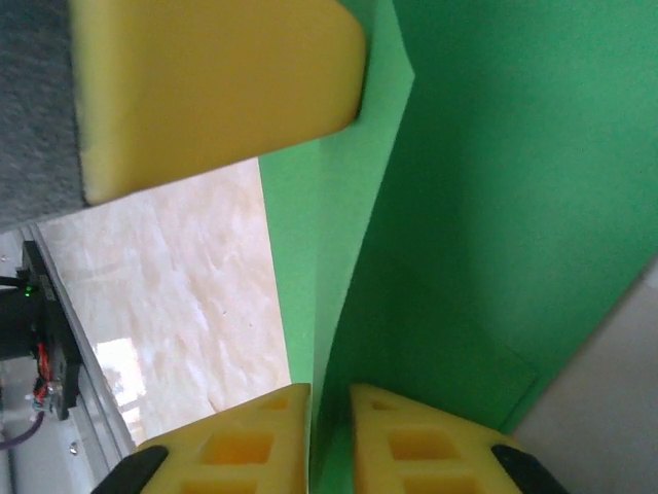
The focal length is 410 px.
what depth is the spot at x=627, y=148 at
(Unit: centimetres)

Approx. 5.8 centimetres.

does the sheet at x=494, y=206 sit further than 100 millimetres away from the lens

Nope.

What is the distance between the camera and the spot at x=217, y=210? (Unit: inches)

Approx. 5.7 inches.

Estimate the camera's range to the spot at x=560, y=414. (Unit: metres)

Approx. 0.067 metres.

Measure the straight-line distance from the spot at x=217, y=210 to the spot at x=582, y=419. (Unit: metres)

Approx. 0.121 metres.

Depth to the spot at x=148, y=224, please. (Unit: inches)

Approx. 7.5 inches.

